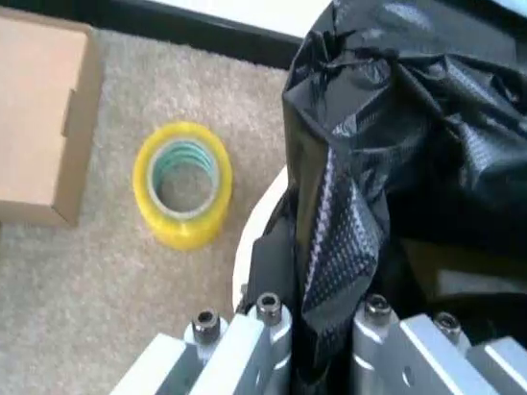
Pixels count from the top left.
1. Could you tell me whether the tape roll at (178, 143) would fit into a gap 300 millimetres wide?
Yes.
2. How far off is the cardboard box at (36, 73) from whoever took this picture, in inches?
14.8 inches.
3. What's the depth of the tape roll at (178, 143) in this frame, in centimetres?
40.3 centimetres.
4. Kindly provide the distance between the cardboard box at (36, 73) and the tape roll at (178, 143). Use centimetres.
17.8 centimetres.
